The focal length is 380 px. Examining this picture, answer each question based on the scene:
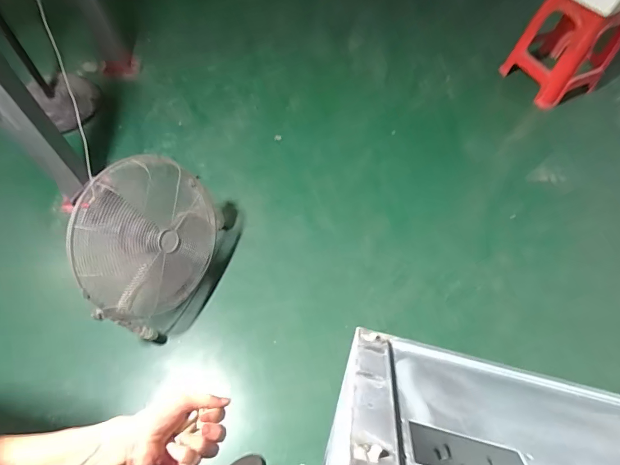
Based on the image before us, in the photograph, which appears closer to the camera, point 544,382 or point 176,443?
point 176,443

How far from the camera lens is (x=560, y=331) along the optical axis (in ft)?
4.38

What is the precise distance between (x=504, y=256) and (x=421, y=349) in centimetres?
111.9

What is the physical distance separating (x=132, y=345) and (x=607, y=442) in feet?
4.49

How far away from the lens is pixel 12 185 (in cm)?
146.8

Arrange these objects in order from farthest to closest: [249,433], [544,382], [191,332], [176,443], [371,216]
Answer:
[371,216] → [191,332] → [249,433] → [544,382] → [176,443]

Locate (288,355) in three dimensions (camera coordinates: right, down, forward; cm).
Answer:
(-8.0, 45.1, 139.9)

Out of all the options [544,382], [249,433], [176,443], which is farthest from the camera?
[249,433]

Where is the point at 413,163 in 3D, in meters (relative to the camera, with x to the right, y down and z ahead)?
(0.475, -0.318, 1.745)

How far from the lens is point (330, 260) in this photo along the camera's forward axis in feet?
5.33

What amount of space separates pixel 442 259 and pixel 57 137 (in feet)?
5.02

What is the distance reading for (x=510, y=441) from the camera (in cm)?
43.4

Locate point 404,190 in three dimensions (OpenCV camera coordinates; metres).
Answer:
(0.417, -0.185, 1.678)

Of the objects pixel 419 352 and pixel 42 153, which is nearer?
pixel 419 352

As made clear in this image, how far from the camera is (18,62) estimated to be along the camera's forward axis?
169.8 cm

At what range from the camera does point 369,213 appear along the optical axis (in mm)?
1652

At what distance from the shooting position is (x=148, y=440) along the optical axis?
1.339 ft

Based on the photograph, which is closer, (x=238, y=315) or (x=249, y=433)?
(x=249, y=433)

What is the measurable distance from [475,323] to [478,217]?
0.49m

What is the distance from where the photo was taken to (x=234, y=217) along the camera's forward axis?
1.70m

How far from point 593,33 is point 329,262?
164.0 centimetres

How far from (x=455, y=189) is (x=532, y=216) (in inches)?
13.38

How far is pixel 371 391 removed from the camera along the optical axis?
0.46 meters
